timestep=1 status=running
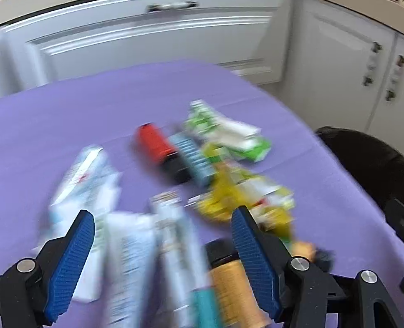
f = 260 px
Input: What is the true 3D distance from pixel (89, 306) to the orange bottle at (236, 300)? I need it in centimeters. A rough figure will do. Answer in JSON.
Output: {"estimate_cm": 10}
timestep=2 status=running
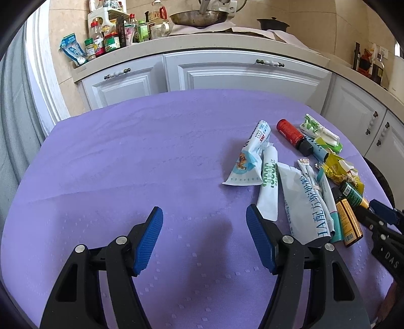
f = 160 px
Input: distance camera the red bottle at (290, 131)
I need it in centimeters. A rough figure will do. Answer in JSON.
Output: {"estimate_cm": 20}
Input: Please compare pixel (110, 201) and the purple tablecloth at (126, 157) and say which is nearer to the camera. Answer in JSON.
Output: {"estimate": "pixel (110, 201)"}
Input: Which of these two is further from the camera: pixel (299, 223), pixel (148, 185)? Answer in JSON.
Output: {"estimate": "pixel (148, 185)"}
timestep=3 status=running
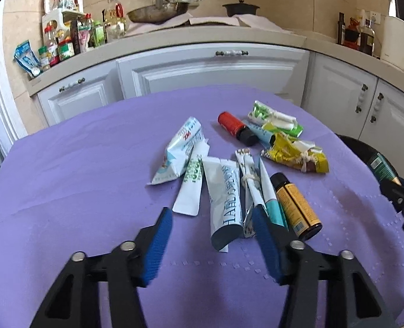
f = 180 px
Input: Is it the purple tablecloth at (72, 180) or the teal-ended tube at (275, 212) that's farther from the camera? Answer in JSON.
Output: {"estimate": "purple tablecloth"}
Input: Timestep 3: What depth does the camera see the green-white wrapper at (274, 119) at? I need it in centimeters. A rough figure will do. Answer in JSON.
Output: {"estimate_cm": 25}
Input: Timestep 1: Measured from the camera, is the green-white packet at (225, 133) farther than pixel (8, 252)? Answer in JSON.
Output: {"estimate": true}
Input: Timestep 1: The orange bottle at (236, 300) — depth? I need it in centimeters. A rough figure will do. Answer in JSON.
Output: {"estimate_cm": 14}
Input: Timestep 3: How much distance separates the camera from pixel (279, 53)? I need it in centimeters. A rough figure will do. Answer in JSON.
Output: {"estimate_cm": 56}
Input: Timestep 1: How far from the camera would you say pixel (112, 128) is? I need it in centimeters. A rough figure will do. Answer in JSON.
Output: {"estimate_cm": 28}
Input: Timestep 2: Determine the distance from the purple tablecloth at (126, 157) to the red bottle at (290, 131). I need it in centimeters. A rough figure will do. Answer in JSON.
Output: {"estimate_cm": 25}
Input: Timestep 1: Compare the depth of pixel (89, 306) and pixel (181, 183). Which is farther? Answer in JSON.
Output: {"estimate": "pixel (181, 183)"}
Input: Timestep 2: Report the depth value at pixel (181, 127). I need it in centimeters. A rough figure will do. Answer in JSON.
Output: {"estimate_cm": 25}
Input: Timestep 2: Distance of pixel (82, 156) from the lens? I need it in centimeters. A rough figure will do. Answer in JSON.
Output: {"estimate_cm": 21}
